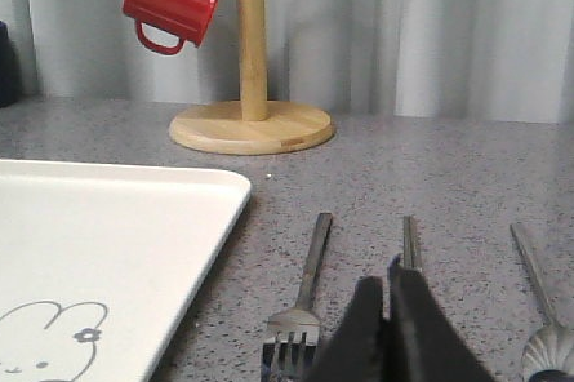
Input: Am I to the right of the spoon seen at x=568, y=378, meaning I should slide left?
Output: nope
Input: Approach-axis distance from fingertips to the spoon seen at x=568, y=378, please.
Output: 12.2 cm along the approach axis.
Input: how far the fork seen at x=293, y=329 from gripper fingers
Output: 17.5 cm.
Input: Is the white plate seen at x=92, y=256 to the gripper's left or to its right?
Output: The white plate seen at x=92, y=256? left.
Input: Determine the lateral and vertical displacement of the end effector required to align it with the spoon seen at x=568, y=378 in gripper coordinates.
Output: The alignment correction needed for the spoon seen at x=568, y=378 in the gripper's own frame is 7.6 cm to the right and 11.6 cm down.
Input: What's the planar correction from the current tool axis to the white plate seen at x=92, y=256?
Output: You'd move 16.5 cm to the left and 11.1 cm down.
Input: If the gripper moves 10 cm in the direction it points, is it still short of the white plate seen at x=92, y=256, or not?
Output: yep
